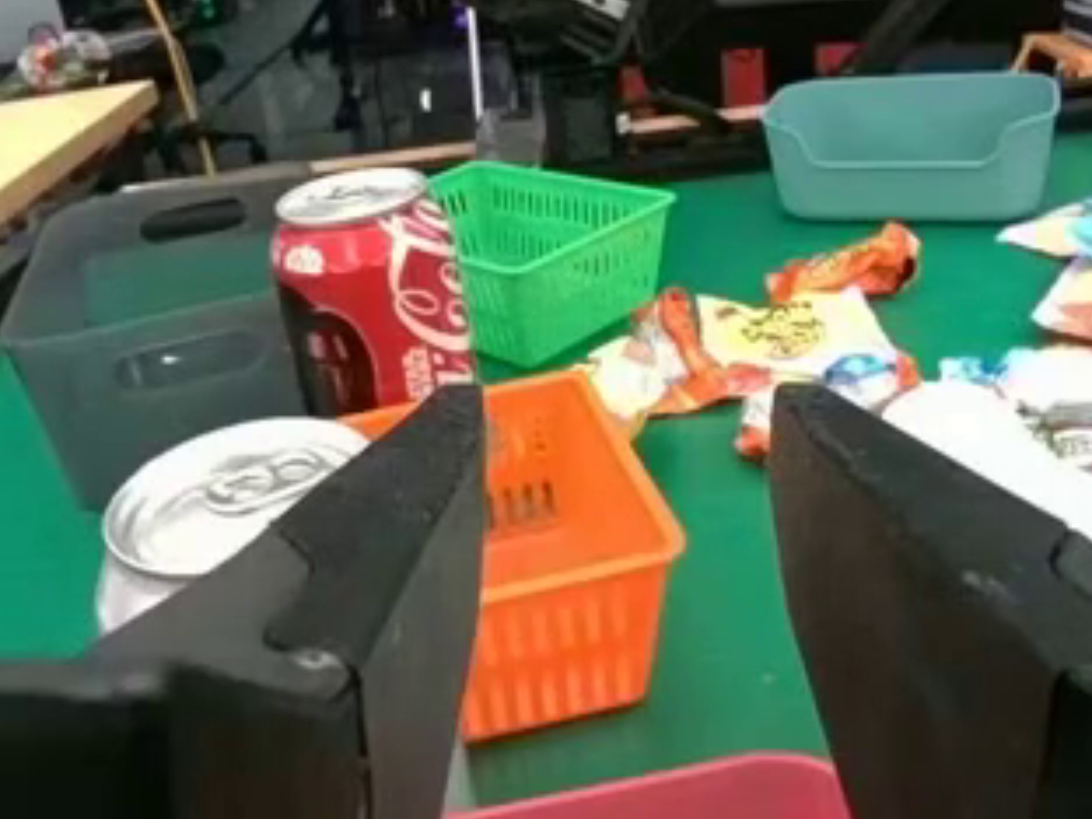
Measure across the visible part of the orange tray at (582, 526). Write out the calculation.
Actual span ≈ 10.1 cm
Edges: (566, 719), (591, 395)
Apparent span = √((591 − 566)² + (719 − 395)²) = 325 px
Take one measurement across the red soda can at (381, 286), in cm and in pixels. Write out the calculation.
Actual span ≈ 6.0 cm
Edges: (284, 306), (456, 272)
Apparent span = √((456 − 284)² + (306 − 272)²) = 175 px
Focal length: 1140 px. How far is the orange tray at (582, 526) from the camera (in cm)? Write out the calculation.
Distance from the camera = focal length × actual span / apparent span = 1140 × 10.1 / 325 = 35.4 cm
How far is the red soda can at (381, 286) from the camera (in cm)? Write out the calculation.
Distance from the camera = focal length × actual span / apparent span = 1140 × 6.0 / 175 = 39.1 cm
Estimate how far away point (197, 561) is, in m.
0.20
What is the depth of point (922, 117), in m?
0.67
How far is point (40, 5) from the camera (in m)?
2.33
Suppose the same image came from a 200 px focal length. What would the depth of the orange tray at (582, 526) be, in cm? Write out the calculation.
Distance from the camera = focal length × actual span / apparent span = 200 × 10.1 / 325 = 6.2 cm
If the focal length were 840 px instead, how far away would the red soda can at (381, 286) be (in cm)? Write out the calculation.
Distance from the camera = focal length × actual span / apparent span = 840 × 6.0 / 175 = 28.8 cm
